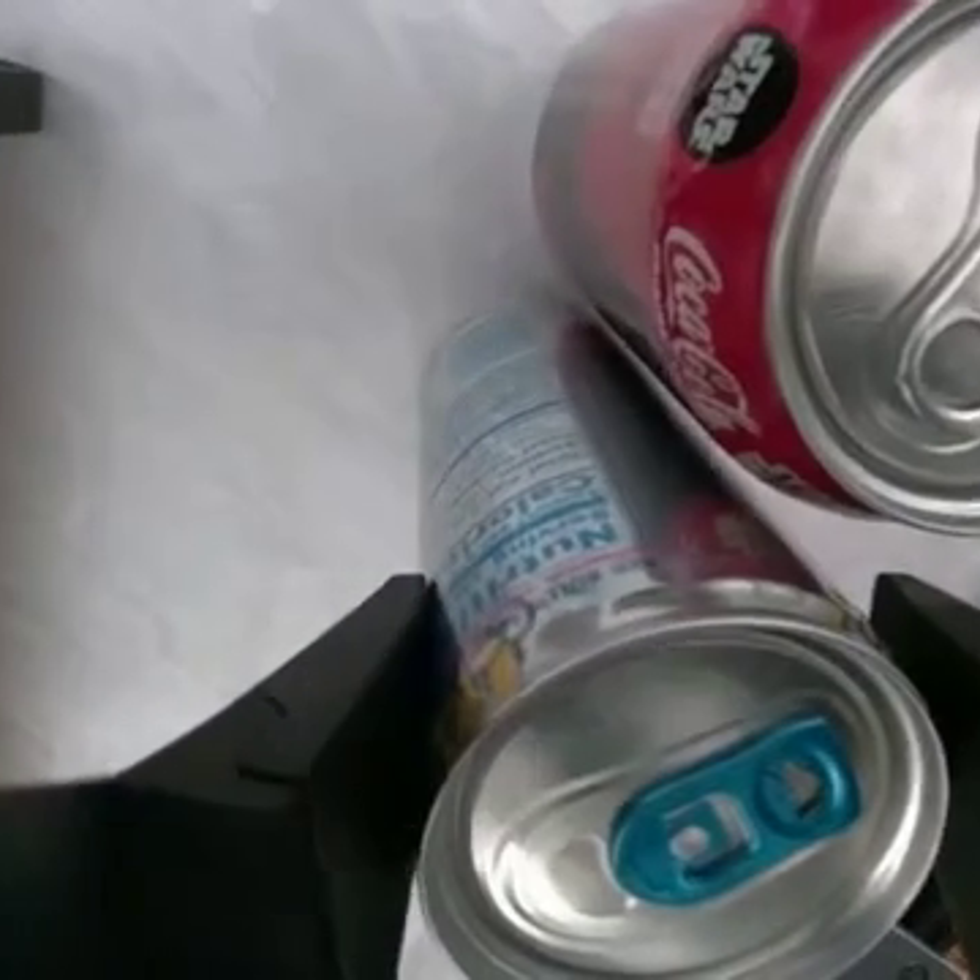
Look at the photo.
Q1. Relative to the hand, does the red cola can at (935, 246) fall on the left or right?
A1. Right

